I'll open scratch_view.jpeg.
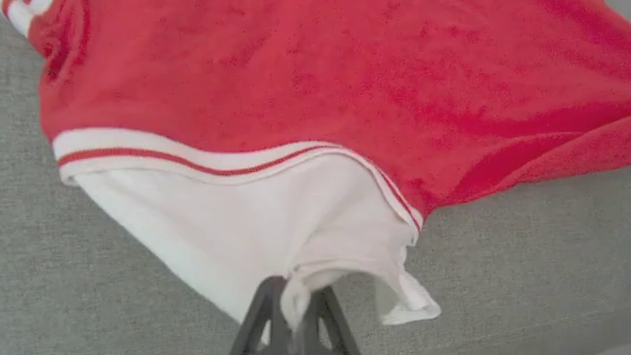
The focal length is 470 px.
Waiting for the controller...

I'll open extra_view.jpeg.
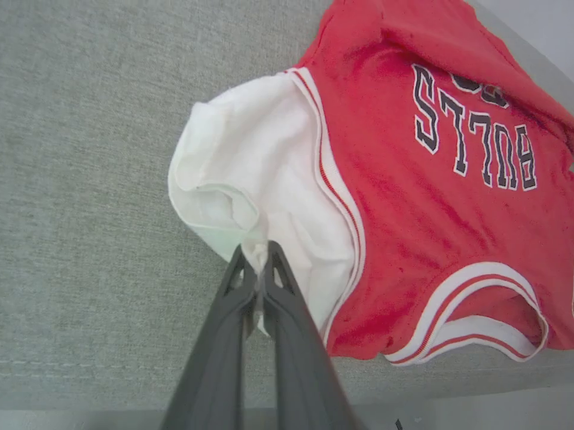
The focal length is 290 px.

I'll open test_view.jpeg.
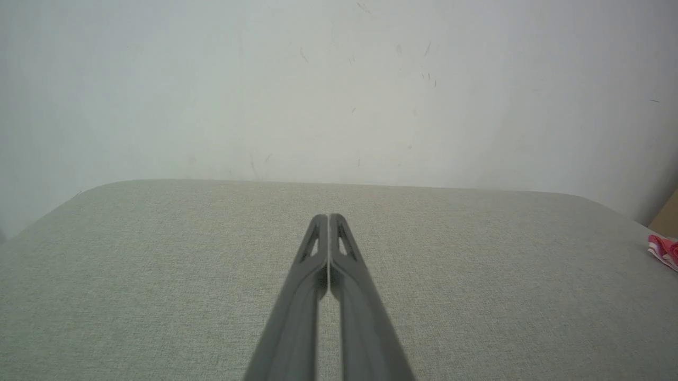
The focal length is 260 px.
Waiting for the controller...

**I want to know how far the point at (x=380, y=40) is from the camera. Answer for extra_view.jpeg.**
19.8 cm

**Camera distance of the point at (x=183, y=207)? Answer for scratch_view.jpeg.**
17.6 cm

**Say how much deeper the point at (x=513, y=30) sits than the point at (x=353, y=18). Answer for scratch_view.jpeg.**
5.2 cm

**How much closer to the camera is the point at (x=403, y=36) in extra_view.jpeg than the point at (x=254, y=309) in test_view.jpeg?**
3.3 cm

